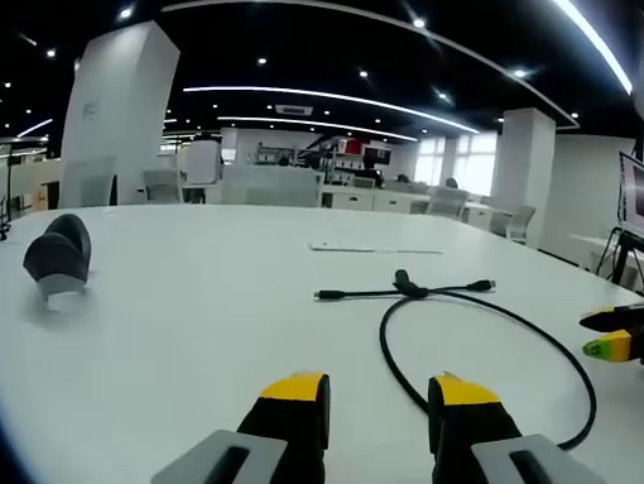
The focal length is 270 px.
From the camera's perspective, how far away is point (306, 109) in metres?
5.56

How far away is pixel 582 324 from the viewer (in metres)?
0.19

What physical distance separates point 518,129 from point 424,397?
5.00m

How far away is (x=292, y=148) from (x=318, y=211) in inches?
215.29

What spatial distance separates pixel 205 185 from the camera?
226.6cm

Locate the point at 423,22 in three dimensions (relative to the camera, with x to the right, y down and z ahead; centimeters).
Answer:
(87.5, -224.1, 186.4)

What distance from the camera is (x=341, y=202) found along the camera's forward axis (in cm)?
250.3

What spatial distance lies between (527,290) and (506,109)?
5322 mm

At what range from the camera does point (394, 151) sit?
5865mm

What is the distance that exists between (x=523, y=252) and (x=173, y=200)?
260.4 cm

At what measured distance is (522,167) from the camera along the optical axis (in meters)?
3.36

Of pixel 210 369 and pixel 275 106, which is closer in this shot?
pixel 210 369

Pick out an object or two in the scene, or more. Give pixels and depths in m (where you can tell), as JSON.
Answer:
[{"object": "charging cable", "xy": [488, 331]}, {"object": "thin flat strip", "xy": [374, 248], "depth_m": 0.560}, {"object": "white desk", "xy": [191, 316], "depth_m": 0.256}, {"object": "Velcro tie", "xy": [404, 283]}]

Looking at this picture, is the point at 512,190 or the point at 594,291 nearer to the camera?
the point at 594,291

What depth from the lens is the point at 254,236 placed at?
0.59 meters

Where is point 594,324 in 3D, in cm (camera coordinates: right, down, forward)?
(30.6, 9.7, 17.4)

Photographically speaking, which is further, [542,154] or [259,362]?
[542,154]

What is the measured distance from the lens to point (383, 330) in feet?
0.81
